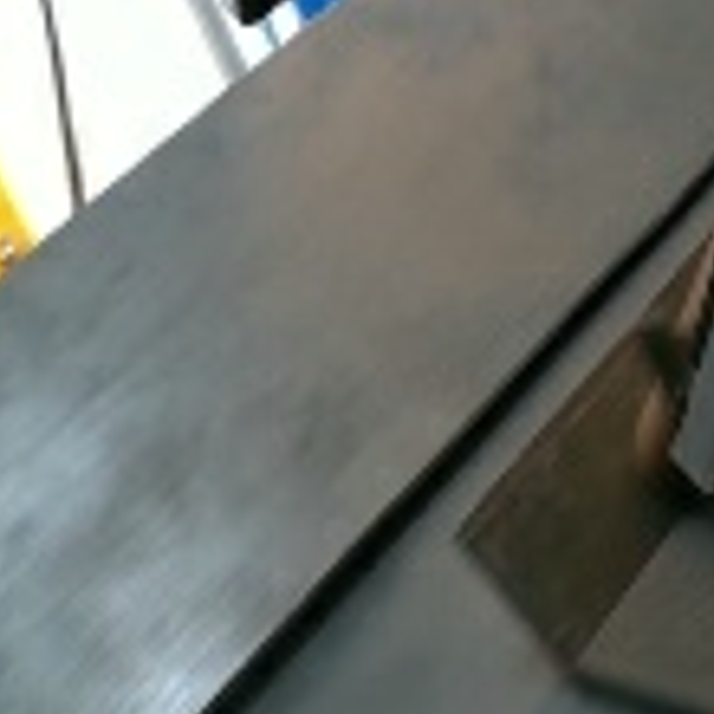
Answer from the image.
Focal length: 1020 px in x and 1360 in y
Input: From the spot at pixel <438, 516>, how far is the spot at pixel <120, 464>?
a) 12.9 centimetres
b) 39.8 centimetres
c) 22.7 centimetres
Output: a)
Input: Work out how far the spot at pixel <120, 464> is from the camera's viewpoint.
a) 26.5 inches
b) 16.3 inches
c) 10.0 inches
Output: b)
